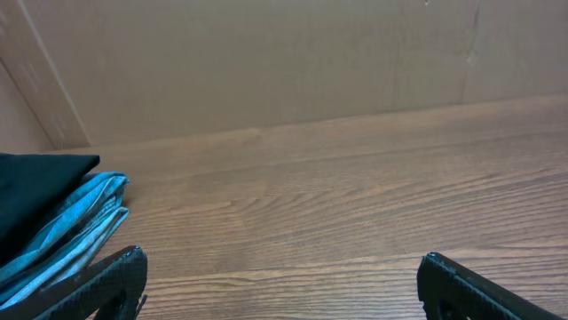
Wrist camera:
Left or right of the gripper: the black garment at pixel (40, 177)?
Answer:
left
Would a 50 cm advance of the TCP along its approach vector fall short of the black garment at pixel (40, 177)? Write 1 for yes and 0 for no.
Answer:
0
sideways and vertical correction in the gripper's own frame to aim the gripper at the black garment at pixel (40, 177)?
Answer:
27.8 cm left, 8.7 cm down
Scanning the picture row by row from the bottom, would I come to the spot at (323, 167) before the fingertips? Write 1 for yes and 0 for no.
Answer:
0
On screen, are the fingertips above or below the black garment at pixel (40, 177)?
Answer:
below
